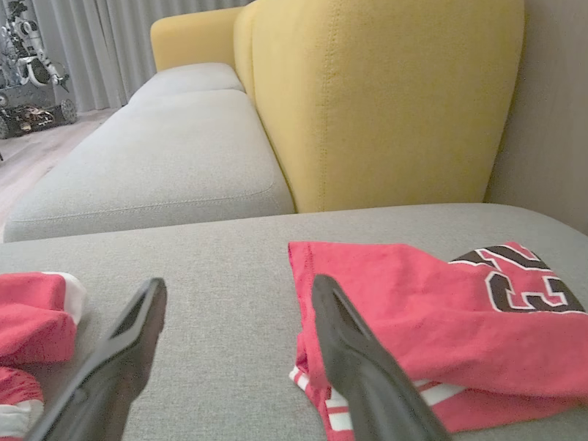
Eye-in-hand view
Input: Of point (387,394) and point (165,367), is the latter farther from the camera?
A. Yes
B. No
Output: A
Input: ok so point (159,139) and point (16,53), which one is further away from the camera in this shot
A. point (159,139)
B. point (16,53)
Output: B
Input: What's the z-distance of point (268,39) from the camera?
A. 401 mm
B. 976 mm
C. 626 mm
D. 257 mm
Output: B
